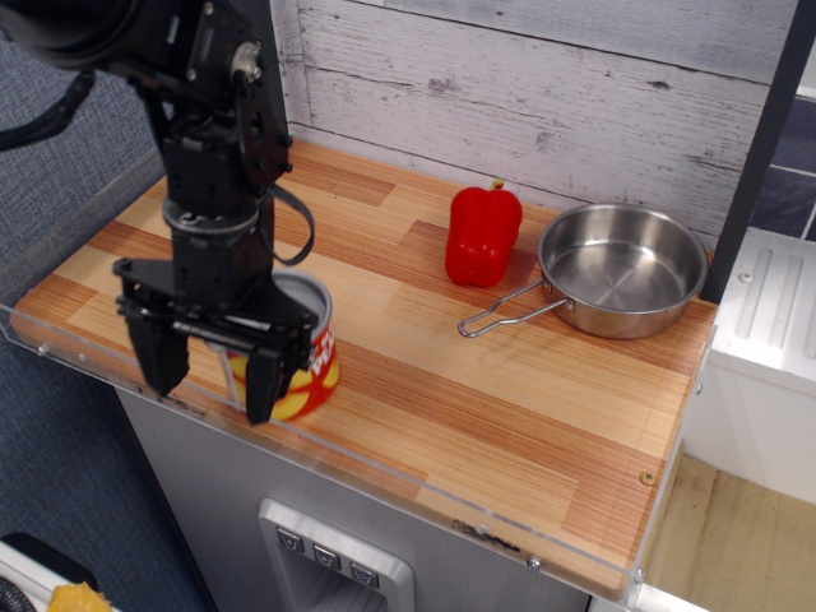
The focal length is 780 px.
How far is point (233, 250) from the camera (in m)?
0.330
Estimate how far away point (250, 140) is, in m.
0.298
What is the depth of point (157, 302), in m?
0.368
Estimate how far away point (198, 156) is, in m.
0.305
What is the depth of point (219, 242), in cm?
32.5
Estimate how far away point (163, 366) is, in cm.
38.3
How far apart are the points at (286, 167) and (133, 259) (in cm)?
9.1
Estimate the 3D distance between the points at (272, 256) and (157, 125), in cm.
8.8
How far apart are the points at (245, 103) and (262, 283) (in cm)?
10.2
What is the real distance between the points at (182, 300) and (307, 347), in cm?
6.0
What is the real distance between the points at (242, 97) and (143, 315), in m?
0.127
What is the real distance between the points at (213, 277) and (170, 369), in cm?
7.8
